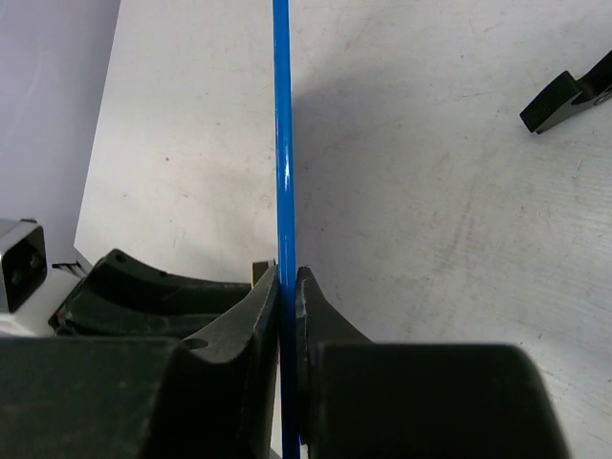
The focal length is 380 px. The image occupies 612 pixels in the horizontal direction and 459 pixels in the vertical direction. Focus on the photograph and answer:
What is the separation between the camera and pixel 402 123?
271 mm

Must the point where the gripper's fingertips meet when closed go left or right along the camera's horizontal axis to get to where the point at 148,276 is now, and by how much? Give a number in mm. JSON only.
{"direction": "left", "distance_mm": 107}

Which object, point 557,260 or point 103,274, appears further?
point 103,274

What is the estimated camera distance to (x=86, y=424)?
0.099ft

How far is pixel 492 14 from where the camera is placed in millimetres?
235

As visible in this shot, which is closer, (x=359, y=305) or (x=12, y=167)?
(x=359, y=305)

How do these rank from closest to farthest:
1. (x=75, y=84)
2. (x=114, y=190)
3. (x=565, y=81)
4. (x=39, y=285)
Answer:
(x=565, y=81) → (x=39, y=285) → (x=114, y=190) → (x=75, y=84)

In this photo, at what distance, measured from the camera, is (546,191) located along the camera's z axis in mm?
211

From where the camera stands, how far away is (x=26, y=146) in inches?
23.83

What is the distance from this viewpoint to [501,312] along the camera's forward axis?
0.728 feet

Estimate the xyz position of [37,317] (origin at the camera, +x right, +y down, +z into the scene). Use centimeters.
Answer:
(-15.9, 4.9, 22.0)

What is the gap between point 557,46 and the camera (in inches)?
8.33

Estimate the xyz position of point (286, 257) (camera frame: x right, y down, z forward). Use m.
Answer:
(-0.007, 0.007, 0.124)

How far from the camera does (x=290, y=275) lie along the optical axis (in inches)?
4.85

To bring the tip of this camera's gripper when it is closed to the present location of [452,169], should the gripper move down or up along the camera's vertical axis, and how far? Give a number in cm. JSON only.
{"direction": "up", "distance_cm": 6.0}

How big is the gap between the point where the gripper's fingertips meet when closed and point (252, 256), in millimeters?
219

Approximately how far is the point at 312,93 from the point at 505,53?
6.06 inches

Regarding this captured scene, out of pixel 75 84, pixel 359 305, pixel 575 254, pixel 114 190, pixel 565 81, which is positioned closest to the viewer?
pixel 565 81

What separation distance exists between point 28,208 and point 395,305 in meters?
0.661

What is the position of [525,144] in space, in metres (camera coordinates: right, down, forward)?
(0.129, -0.053, 0.219)

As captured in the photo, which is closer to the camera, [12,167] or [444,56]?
[444,56]

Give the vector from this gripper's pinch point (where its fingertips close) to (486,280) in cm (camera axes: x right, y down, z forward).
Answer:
(11.7, 1.1, 7.9)

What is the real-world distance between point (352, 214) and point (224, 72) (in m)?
0.237

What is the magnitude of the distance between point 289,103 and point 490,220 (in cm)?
16.0

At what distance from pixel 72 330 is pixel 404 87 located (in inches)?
10.63

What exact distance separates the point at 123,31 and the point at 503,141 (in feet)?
1.977

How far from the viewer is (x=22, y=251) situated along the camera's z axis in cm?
21.4
